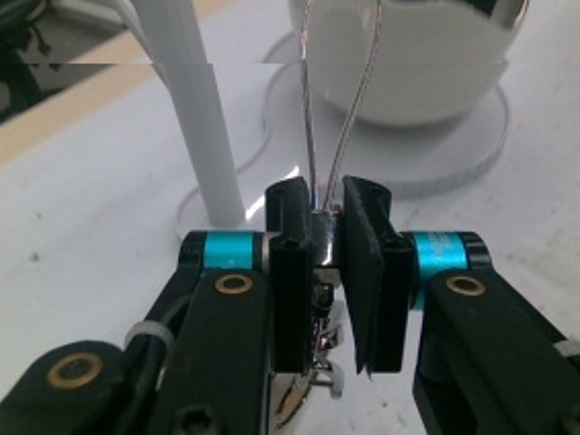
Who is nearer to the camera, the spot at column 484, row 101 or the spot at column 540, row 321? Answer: The spot at column 540, row 321, I think.
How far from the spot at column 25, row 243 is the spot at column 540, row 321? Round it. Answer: 0.27 m
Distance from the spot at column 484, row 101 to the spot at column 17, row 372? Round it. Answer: Looks like 0.32 m.
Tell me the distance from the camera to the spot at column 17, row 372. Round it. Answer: Around 0.21 m.
